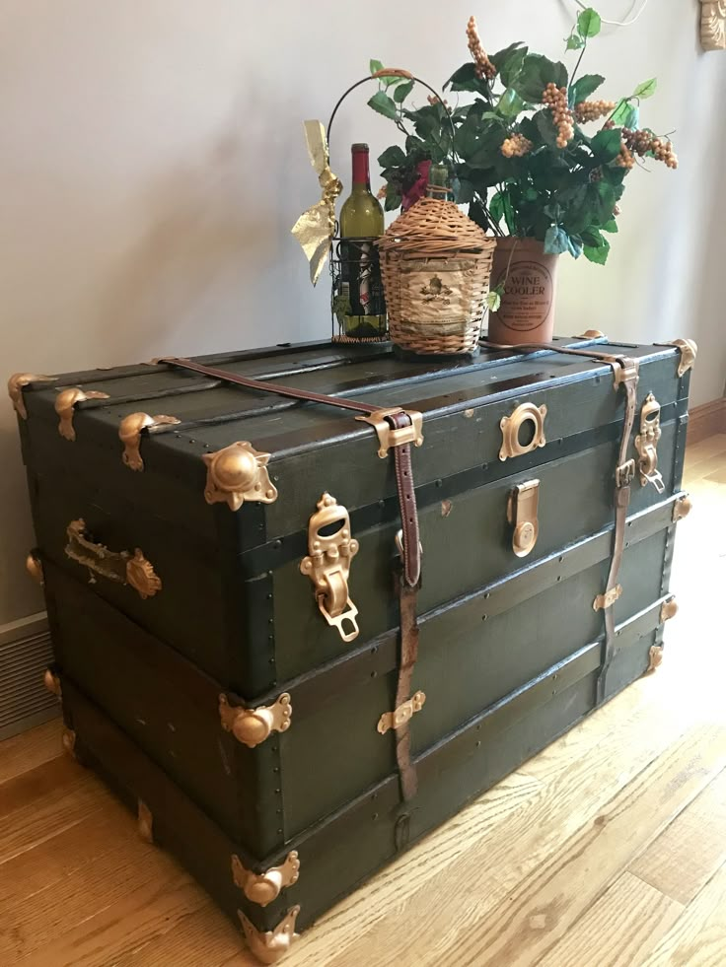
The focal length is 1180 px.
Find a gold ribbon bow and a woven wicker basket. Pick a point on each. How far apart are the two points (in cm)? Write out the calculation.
Gold ribbon bow: pixel (324, 210), depth ≈ 177.9 cm
Woven wicker basket: pixel (435, 277), depth ≈ 162.7 cm
Offset across the image ≈ 20.3 cm
Depth offset = 177.9 - 162.7 = 15.2 cm
Straight-line distance = sqrt(offset across the image^2 + depth offset^2) = sqrt(20.3^2 + 15.2^2) = 25.4 cm
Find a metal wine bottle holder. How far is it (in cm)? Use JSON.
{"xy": [357, 244], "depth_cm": 176.5}
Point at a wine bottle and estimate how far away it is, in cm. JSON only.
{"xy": [361, 256], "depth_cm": 176.8}
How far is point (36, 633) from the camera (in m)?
1.795
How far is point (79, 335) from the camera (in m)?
1.746
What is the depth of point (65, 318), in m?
1.727
